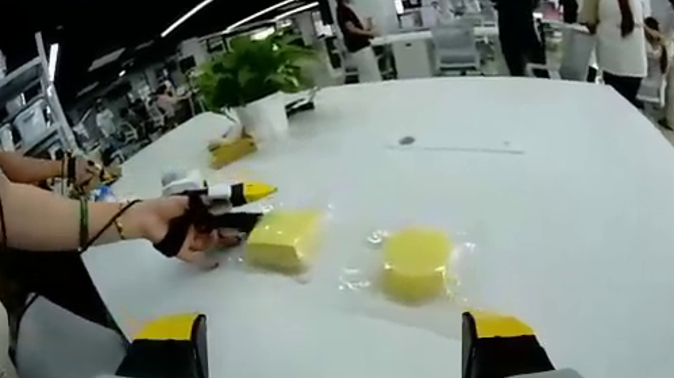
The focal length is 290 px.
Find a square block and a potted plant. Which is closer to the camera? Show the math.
Square block: pixel (281, 238), depth ≈ 35.8 cm
Potted plant: pixel (245, 76), depth ≈ 64.4 cm
Compare the depths: 35.8 < 64.4
Closer: square block
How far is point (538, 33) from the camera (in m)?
1.833
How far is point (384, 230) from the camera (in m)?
0.380
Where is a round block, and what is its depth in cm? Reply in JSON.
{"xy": [416, 262], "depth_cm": 27.2}
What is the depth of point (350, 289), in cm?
31.1
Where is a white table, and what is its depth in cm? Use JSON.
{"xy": [576, 224], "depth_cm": 27.2}
